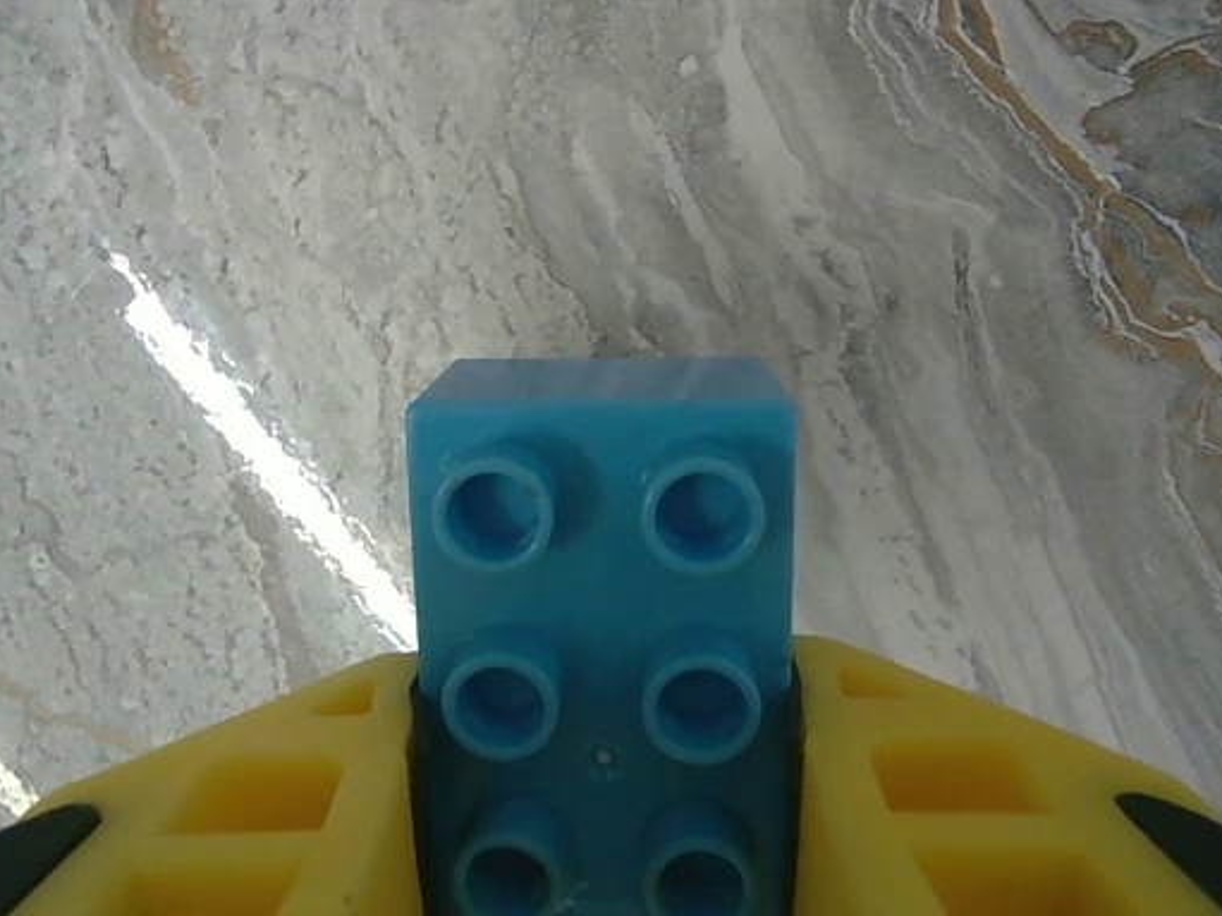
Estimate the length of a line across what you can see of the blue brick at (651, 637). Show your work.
True span: about 3.1 cm
Edges: (418, 639), (789, 636)
Span in the image = sqrt((789 - 418)^2 + (639 - 636)^2) = 371 px
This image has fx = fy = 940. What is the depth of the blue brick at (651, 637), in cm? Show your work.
Depth = focal length * true span / span in the image = 940 * 3.1 / 371 = 7.9 cm
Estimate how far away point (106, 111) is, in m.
0.139
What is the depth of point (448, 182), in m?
0.137
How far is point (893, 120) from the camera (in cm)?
13.1
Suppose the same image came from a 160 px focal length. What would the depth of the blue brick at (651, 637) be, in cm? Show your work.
Depth = focal length * true span / span in the image = 160 * 3.1 / 371 = 1.3 cm
